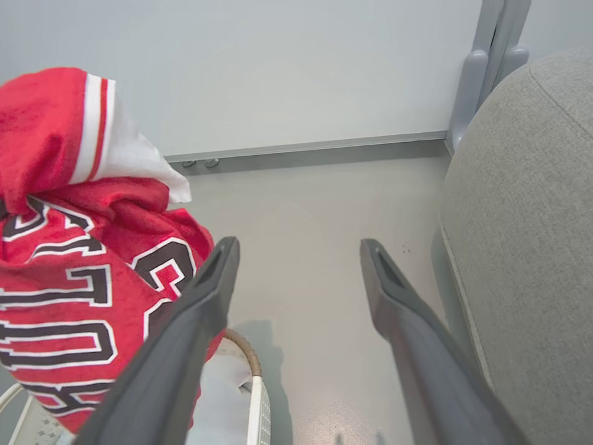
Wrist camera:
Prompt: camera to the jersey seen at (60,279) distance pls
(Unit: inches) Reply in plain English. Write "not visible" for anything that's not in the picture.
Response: 6.1 inches.

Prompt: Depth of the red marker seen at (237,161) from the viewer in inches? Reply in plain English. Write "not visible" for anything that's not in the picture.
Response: not visible

